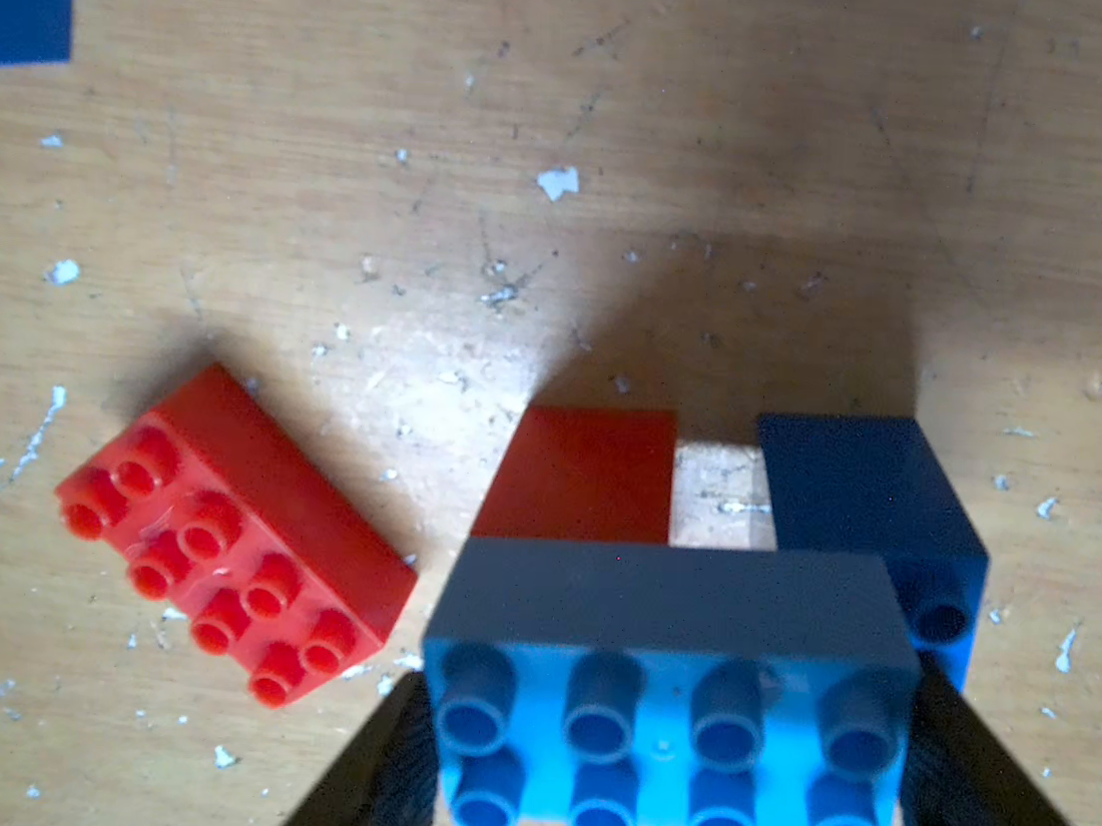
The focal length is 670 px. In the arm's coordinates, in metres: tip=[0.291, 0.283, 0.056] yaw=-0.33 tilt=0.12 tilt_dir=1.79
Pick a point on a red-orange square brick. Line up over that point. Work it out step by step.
Red-orange square brick: at (240, 538)
Spot straight below the gripper: (645, 703)
Gap right in the picture: about -0.082 m
Gap up in the picture: about -0.004 m
Picture right, in the arm's axes = (cos(yaw), sin(yaw)) = (cos(-0.33), sin(-0.33)) = (0.946, -0.324)
Picture up, in the arm's axes = (-sin(yaw), cos(yaw)) = (0.324, 0.946)
Move = gap right * picture right + gap up * picture up = -0.082 * (0.946, -0.324) + (-0.004) * (0.324, 0.946) = (-0.079, 0.023) m
New position = tip + move = (0.291, 0.283) + (-0.079, 0.023) = (0.212, 0.306) m
Distance to move = sqrt((-0.079)^2 + 0.023^2) = 0.082 m
Already lined up (within 0.02 m)? 0.082 >= 0.02, so no
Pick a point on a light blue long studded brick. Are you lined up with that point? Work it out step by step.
Light blue long studded brick: at (654, 688)
Spot straight below the gripper: (645, 703)
Gap right in the picture: about 0.001 m
Gap up in the picture: about 0.017 m
Picture right, in the arm's axes = (cos(yaw), sin(yaw)) = (cos(-0.33), sin(-0.33)) = (0.946, -0.324)
Picture up, in the arm's axes = (-sin(yaw), cos(yaw)) = (0.324, 0.946)
Move = gap right * picture right + gap up * picture up = 0.001 * (0.946, -0.324) + 0.017 * (0.324, 0.946) = (0.006, 0.016) m
New position = tip + move = (0.291, 0.283) + (0.006, 0.016) = (0.297, 0.299) m
Distance to move = sqrt(0.006^2 + 0.016^2) = 0.017 m
Lined up (within 0.02 m)? 0.017 < 0.02, so yes
